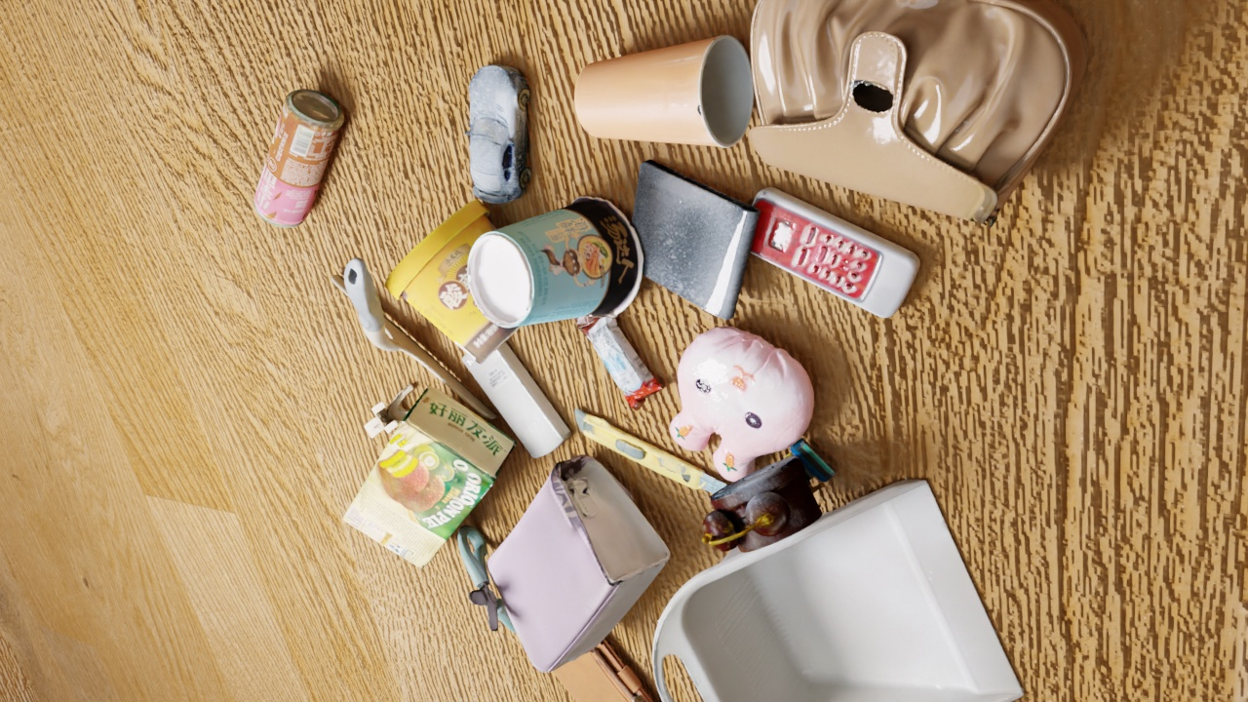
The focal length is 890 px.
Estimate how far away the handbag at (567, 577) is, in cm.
92.3
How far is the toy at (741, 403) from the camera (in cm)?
77.2
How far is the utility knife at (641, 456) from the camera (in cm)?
86.9
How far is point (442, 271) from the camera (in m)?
0.776
